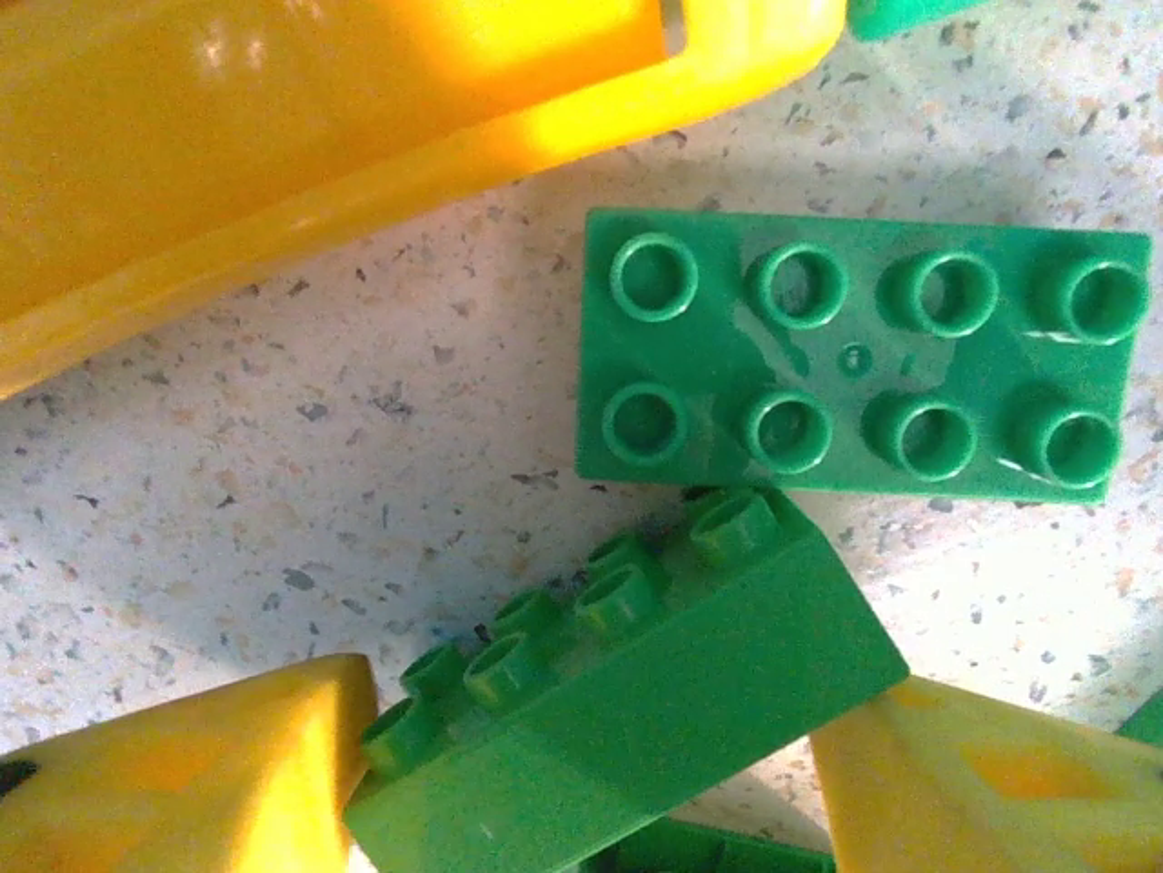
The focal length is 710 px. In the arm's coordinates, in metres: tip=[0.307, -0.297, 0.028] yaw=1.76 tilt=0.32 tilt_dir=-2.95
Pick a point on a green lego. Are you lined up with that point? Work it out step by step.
Green lego: at (713, 646)
Where the gripper would land: (590, 695)
Gap right in the picture ~ 0.014 m
Gap up in the picture ~ 0.014 m
Picture right, in the arm's axes = (cos(yaw), sin(yaw)) = (cos(1.76), sin(1.76)) = (-0.188, 0.982)
Picture up, in the arm's axes = (-sin(yaw), cos(yaw)) = (-0.982, -0.188)
Move = gap right * picture right + gap up * picture up = 0.014 * (-0.188, 0.982) + 0.014 * (-0.982, -0.188) = (-0.016, 0.011) m
Target = tip + move = (0.307, -0.297) + (-0.016, 0.011) = (0.291, -0.286) m
Distance to move = sqrt((-0.016)**2 + 0.011**2) = 0.019 m
Lined up (within 0.02 m)? 0.019 < 0.02, so yes
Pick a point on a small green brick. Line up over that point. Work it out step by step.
Small green brick: at (676, 846)
Where the gripper would land: (590, 695)
Gap right in the picture ~ 0.014 m
Gap up in the picture ~ -0.033 m
Picture right, in the arm's axes = (cos(yaw), sin(yaw)) = (cos(1.76), sin(1.76)) = (-0.188, 0.982)
Picture up, in the arm's axes = (-sin(yaw), cos(yaw)) = (-0.982, -0.188)
Move = gap right * picture right + gap up * picture up = 0.014 * (-0.188, 0.982) + (-0.033) * (-0.982, -0.188) = (0.030, 0.020) m
Target = tip + move = (0.307, -0.297) + (0.030, 0.020) = (0.337, -0.277) m
Distance to move = sqrt(0.030**2 + 0.020**2) = 0.036 m
Lined up already (within 0.02 m)? 0.036 >= 0.02, so no
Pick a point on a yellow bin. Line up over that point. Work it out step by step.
Yellow bin: at (191, 144)
Where the gripper would land: (590, 695)
Gap right in the picture ~ -0.034 m
Gap up in the picture ~ 0.063 m
Picture right, in the arm's axes = (cos(yaw), sin(yaw)) = (cos(1.76), sin(1.76)) = (-0.188, 0.982)
Picture up, in the arm's axes = (-sin(yaw), cos(yaw)) = (-0.982, -0.188)
Move = gap right * picture right + gap up * picture up = -0.034 * (-0.188, 0.982) + 0.063 * (-0.982, -0.188) = (-0.055, -0.045) m
Target = tip + move = (0.307, -0.297) + (-0.055, -0.045) = (0.252, -0.342) m
Distance to move = sqrt((-0.055)**2 + (-0.045)**2) = 0.071 m
Lined up already (within 0.02 m)? 0.071 >= 0.02, so no
